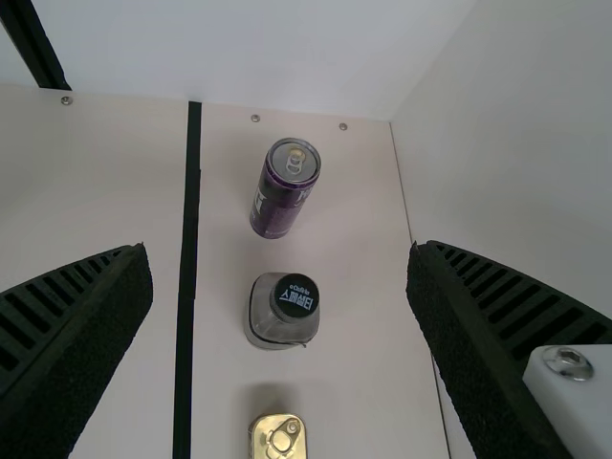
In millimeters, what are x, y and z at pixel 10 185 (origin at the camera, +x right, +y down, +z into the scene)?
(-356, -51, 445)

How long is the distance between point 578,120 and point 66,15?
0.527 m

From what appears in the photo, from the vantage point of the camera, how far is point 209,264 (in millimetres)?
468

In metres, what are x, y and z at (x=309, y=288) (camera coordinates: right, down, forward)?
(0.002, 0.050, 0.316)

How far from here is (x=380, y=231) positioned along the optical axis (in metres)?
0.546

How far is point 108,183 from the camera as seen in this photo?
475 millimetres

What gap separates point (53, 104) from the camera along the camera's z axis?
0.497 metres

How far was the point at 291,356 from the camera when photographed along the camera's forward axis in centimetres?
45.0

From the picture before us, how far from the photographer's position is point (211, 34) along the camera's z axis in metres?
0.450

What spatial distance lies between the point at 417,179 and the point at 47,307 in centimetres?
52.6

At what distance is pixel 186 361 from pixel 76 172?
0.903 feet

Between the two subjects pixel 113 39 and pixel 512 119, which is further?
pixel 113 39

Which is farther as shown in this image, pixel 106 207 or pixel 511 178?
pixel 106 207

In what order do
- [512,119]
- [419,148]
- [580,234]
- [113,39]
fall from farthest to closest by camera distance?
[419,148], [113,39], [512,119], [580,234]

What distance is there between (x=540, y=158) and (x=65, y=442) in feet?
1.323

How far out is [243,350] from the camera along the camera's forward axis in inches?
17.31

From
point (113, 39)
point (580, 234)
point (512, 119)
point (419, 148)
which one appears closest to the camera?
point (580, 234)

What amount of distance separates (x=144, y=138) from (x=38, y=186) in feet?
0.461

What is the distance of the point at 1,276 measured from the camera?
40.8 centimetres

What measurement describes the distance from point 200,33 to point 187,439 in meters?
0.459

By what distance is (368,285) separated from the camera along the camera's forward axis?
0.510 metres

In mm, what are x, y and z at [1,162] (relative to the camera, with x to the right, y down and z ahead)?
(-373, -82, 454)

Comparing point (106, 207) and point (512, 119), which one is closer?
point (512, 119)
